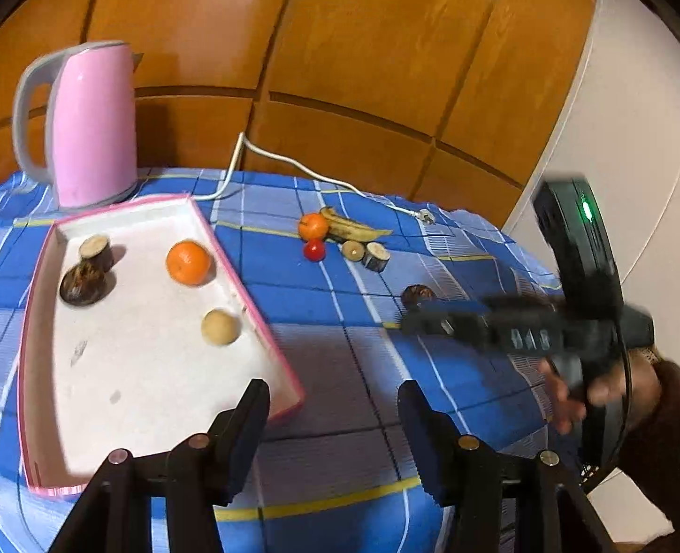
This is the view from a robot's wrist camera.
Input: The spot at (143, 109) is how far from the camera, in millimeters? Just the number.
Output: 371
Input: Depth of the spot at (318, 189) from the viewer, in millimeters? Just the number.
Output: 517
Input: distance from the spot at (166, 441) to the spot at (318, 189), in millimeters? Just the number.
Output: 470
